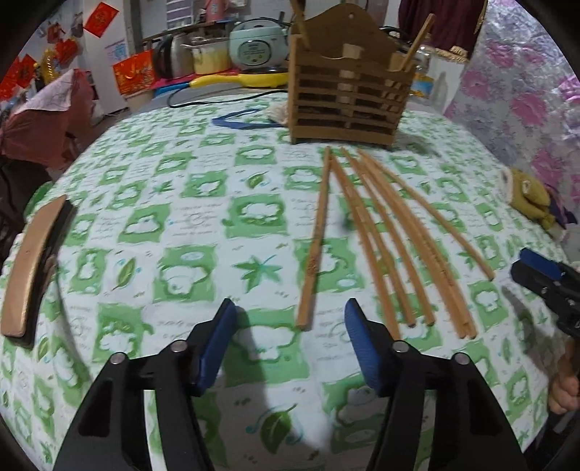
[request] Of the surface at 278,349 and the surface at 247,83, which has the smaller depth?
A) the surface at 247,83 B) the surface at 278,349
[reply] B
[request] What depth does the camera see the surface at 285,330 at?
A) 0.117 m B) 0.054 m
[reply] A
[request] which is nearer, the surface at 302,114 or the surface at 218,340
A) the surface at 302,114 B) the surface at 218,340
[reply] B
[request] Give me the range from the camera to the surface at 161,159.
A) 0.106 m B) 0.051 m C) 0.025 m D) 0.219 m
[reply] D
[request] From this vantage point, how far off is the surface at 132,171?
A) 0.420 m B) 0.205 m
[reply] B
